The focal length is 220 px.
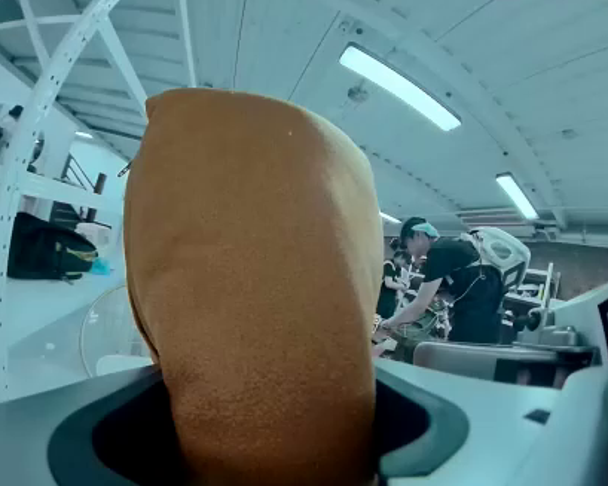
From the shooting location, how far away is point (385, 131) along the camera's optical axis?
2831 mm

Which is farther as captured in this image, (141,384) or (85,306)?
(85,306)

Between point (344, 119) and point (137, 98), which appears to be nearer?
point (137, 98)

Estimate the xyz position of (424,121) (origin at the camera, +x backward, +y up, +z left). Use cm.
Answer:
(-239.1, 140.9, -144.0)

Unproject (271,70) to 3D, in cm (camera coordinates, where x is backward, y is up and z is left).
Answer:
(-217.7, 194.6, 29.5)

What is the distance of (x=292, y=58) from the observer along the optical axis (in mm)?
1960

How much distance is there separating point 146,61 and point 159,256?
62.63 inches

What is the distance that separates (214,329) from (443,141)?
341.8 centimetres

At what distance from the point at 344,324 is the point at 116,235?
2.538m

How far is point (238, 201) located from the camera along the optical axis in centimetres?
6.8

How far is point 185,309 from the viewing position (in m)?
0.059

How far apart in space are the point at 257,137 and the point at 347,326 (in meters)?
0.069

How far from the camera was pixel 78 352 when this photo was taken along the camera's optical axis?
0.411 meters

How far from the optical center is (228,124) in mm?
74

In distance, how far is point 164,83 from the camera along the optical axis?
1118mm

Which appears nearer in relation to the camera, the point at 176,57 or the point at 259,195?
the point at 259,195

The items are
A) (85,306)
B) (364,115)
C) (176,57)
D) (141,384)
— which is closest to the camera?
(141,384)

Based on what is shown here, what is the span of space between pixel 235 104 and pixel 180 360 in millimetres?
93

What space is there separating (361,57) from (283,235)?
6.516 ft

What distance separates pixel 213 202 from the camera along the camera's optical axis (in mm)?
67

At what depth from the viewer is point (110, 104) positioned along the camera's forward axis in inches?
27.43

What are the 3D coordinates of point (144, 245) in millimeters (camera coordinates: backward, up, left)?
(-66, -1, 55)

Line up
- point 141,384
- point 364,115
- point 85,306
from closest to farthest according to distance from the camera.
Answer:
point 141,384
point 85,306
point 364,115
